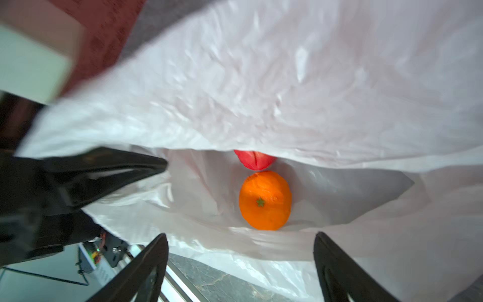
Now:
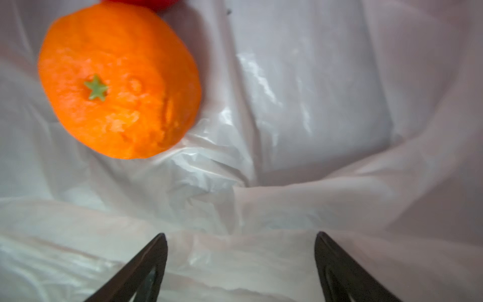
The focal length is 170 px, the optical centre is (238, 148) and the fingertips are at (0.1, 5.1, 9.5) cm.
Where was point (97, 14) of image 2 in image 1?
[260, 178]
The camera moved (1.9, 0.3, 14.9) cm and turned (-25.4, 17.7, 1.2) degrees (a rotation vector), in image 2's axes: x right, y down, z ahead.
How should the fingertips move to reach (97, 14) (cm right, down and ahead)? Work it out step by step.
Match in image 1: (260, 178)
Lens distortion: small
Corrected for the turn = (260, 178) rotated by (25.4, -17.7, -1.2) degrees = (206, 101)
Disparity in x = 206 - 97 = 109 px
Pixels from centre = 206 - 238 = -32 px
Depth = (focal length * move right - pixels from centre * move ahead) / disparity = (170 * 1.9 - (-32) * 14.9) / 109 = (323 - (-476.8)) / 109 = 799.8 / 109 = 7.3 cm
Right of the camera ≈ -6.1 cm
Down from the camera ≈ -5.4 cm
From the fingertips = (right, down, depth) - fingertips = (-6.1, -5.4, 7.3) - (0.1, 5.1, 9.5) = (-6.2, -10.5, -2.2) cm
Would the fingertips close on that exact spot? no
